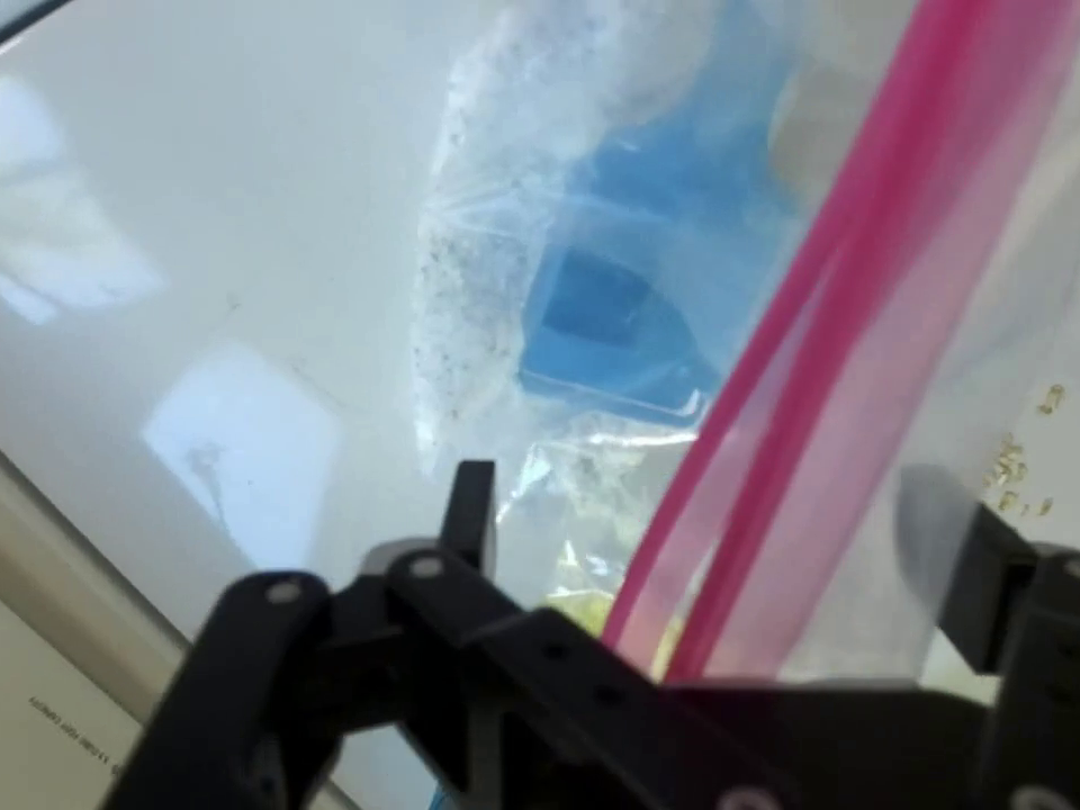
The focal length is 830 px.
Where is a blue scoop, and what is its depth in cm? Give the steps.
Pixel: (659, 273)
Opposite edges: (572, 173), (781, 242)
Size in pixels = sqrt((781 - 572)^2 + (242 - 173)^2) = 220 px
True size ≈ 8.1 cm
Depth = focal length * true size / size in pixels = 830 * 8.1 / 220 = 30.6 cm
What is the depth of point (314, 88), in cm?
26.6
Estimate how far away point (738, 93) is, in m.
0.277
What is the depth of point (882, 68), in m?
0.276
